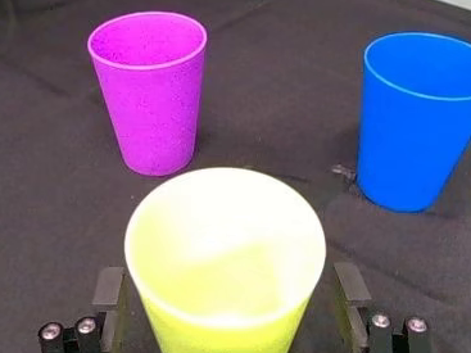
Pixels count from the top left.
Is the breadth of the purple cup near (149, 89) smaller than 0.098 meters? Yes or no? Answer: yes
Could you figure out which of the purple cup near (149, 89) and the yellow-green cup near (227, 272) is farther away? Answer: the purple cup
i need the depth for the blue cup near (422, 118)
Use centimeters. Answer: 22.8 centimeters
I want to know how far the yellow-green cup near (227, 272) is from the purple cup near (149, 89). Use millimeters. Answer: 100 millimeters
